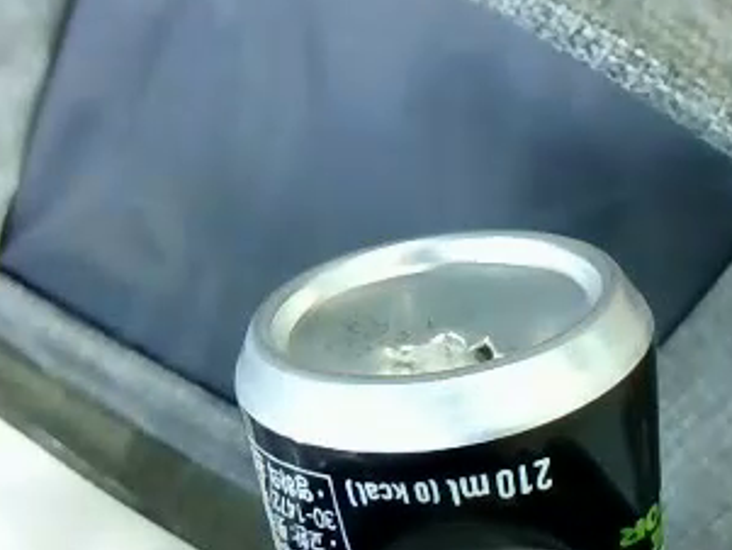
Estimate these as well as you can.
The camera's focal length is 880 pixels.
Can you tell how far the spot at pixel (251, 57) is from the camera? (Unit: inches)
roughly 9.2 inches
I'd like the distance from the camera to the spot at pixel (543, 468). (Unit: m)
roughly 0.091 metres
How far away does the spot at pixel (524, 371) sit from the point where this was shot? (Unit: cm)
roughly 9.1 centimetres
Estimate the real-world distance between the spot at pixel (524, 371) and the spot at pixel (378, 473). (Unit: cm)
roughly 1.9 centimetres
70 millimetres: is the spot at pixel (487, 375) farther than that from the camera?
yes
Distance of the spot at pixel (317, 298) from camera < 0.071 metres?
no
